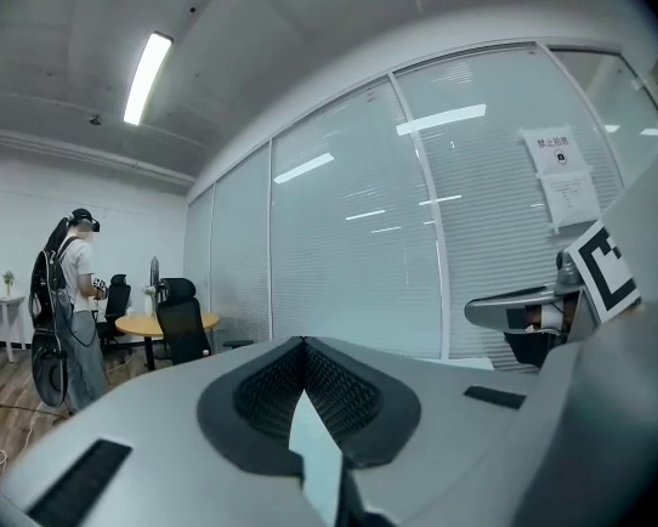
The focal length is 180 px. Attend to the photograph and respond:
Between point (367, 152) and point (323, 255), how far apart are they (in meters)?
0.67

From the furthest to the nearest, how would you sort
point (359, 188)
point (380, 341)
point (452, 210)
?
point (359, 188)
point (380, 341)
point (452, 210)

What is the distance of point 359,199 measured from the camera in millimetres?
983

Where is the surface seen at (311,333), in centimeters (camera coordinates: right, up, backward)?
(-10.4, -43.8, -111.6)

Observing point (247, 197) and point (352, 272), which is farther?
point (247, 197)

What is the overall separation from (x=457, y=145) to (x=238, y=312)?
6.481 feet

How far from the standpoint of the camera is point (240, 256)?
1.55 metres

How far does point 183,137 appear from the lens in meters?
1.73

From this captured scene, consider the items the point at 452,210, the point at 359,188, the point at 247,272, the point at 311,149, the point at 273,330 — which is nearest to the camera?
the point at 452,210

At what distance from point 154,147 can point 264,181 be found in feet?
9.05

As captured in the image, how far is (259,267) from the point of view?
139.9 centimetres

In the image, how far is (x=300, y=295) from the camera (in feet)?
3.85

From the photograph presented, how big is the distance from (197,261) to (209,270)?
0.47m

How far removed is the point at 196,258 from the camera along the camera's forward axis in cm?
217.2

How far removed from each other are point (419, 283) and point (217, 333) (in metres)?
2.01

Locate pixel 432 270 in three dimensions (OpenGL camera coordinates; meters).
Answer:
(0.474, -0.036, -0.795)

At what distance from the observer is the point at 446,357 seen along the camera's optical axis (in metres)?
0.73

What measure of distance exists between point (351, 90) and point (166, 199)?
3311mm

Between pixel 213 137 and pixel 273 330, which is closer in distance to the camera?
pixel 273 330

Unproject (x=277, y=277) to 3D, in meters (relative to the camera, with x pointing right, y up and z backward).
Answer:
(-0.371, -0.104, -1.290)

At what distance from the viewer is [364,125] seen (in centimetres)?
96.4

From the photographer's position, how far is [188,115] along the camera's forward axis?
1.86 meters

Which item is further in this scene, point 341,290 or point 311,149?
point 311,149
